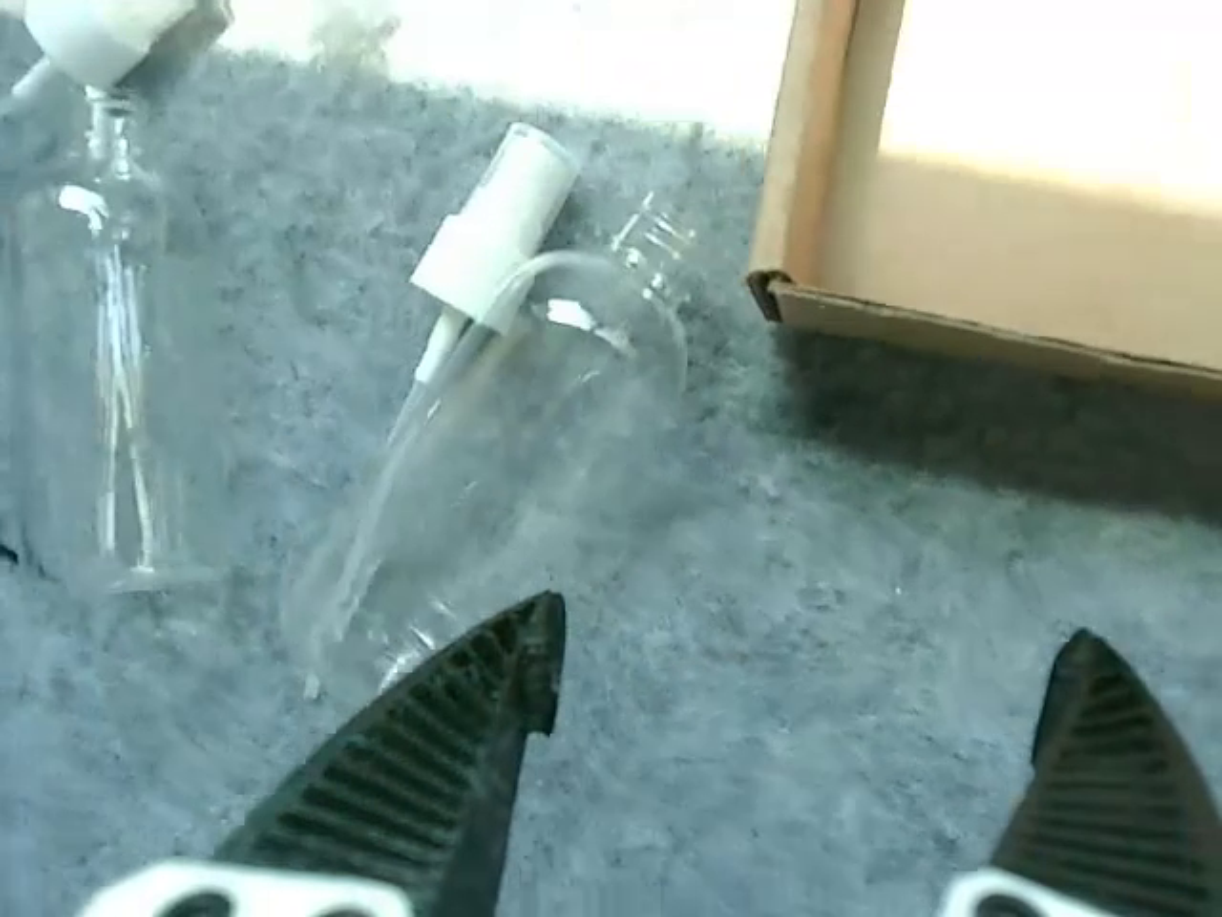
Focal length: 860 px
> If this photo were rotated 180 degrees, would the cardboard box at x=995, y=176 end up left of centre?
Yes.
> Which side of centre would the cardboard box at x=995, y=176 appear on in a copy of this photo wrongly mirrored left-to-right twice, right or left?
Right.
